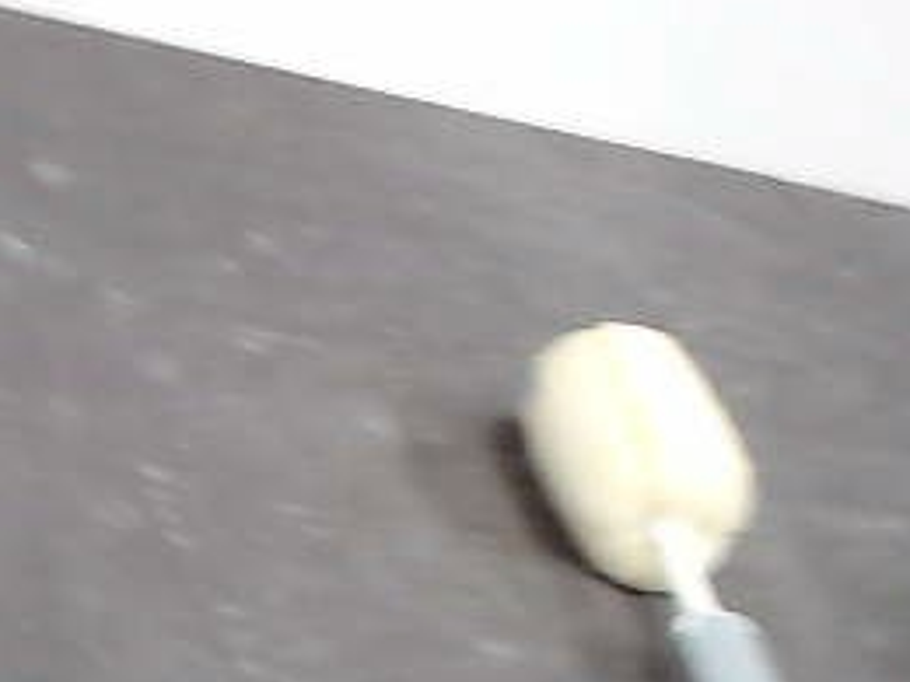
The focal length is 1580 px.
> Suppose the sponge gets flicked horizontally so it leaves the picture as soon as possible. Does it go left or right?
Right
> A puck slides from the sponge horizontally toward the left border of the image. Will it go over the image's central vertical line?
Yes
